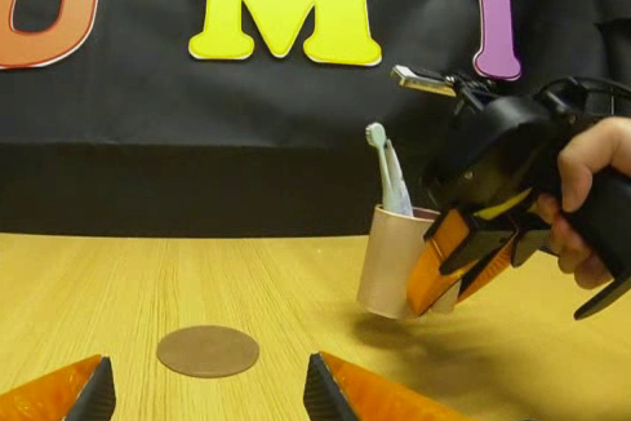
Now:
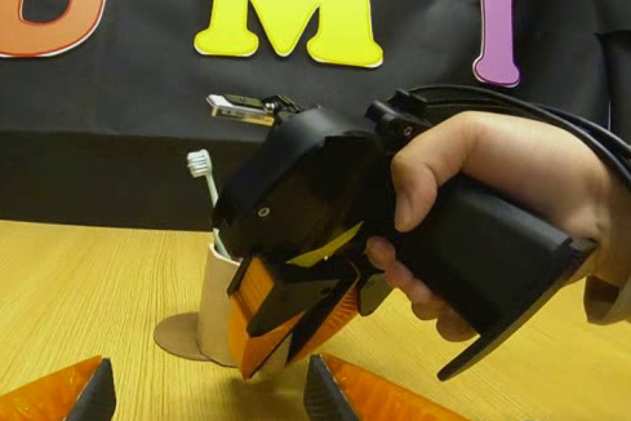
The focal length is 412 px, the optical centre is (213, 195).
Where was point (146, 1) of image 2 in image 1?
[138, 6]
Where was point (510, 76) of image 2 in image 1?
[511, 70]
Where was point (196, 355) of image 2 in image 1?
[197, 372]
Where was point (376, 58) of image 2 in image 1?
[374, 56]
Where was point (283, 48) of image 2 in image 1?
[279, 49]
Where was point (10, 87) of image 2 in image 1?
[5, 98]
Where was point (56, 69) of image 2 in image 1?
[49, 78]
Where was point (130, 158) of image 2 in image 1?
[128, 168]
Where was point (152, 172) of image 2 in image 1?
[149, 182]
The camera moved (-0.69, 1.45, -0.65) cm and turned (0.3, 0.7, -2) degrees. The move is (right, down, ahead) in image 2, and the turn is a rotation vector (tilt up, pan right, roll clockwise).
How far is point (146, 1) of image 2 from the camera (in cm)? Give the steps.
Match in image 1: (138, 6)
Lens distortion: too large to triangulate
Depth ≈ 65.3 cm
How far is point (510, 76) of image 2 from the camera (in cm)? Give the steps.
Match in image 1: (511, 70)
Lens distortion: too large to triangulate
Depth ≈ 68.5 cm
